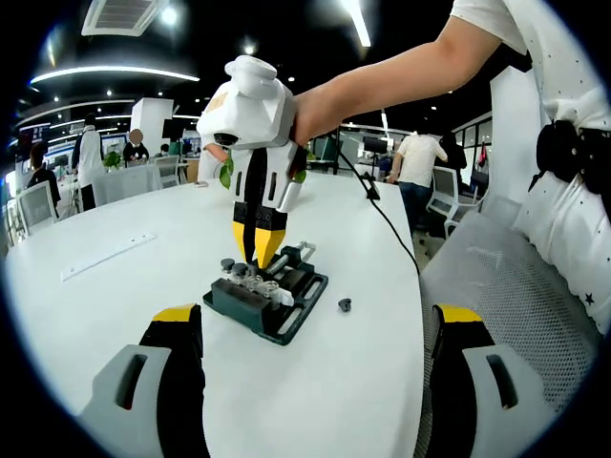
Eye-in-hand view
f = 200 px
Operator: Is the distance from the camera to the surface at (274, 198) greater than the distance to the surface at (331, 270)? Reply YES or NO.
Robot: NO
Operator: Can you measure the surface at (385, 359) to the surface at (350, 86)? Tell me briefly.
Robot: Roughly 29.8 centimeters.
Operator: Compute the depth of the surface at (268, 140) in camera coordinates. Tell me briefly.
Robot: 16.0 centimeters or so.
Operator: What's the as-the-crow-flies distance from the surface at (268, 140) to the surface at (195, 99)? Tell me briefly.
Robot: Roughly 653.3 centimeters in a straight line.
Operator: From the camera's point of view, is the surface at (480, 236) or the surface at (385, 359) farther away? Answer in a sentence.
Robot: The surface at (480, 236) sits farther back.
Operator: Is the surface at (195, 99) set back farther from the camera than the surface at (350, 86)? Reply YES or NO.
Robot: YES
